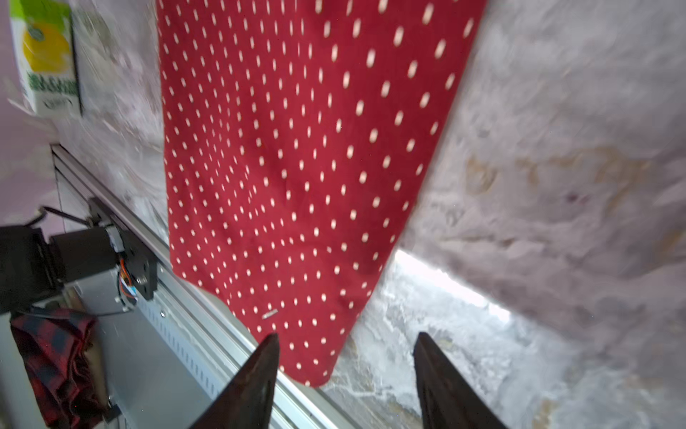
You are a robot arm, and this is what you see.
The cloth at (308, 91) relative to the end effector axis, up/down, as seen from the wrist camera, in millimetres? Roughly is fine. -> Up by 83 mm
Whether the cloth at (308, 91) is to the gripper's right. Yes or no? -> No
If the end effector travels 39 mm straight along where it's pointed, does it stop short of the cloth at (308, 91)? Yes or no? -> Yes
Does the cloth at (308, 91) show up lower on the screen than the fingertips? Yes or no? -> No
